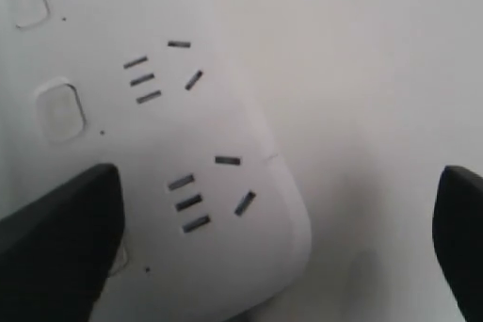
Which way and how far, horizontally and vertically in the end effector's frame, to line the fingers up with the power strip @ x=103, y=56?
Left 5.5 cm, then up 3.3 cm

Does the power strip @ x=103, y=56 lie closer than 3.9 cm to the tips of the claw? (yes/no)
No

